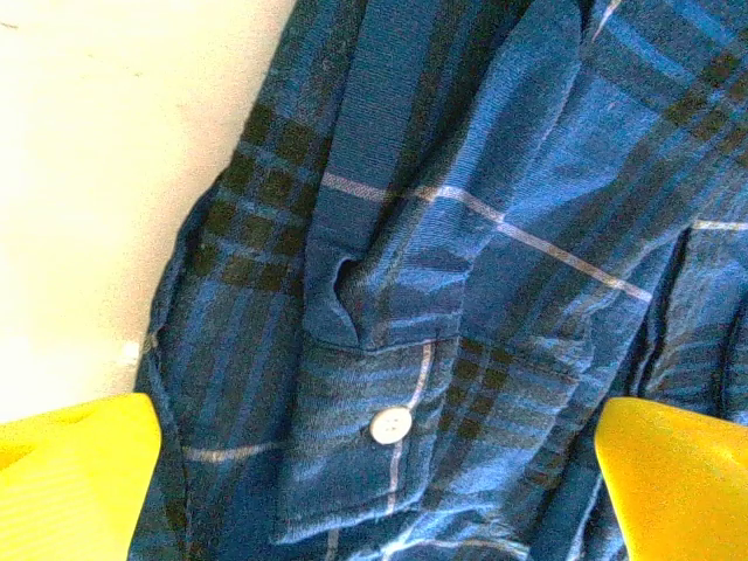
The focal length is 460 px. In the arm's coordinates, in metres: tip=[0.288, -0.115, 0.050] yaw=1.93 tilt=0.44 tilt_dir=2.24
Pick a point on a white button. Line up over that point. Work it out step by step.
White button: pixel (390, 424)
Where the gripper would land: (341, 366)
Gap right in the picture ≈ 0.015 m
Gap up in the picture ≈ -0.024 m
Picture right, in the arm's axes = (cos(yaw), sin(yaw)) = (cos(1.93), sin(1.93)) = (-0.352, 0.936)
Picture up, in the arm's axes = (-sin(yaw), cos(yaw)) = (-0.936, -0.352)
Move = gap right × picture right + gap up × picture up = 0.015 × (-0.352, 0.936) + (-0.024) × (-0.936, -0.352) = (0.017, 0.022) m
Goal = tip + move = (0.288, -0.115) + (0.017, 0.022) = (0.305, -0.093) m
Distance to move = √(0.017² + 0.022²) = 0.028 m
Lined up before the move (within 0.02 m)? 0.028 ≥ 0.02, so no
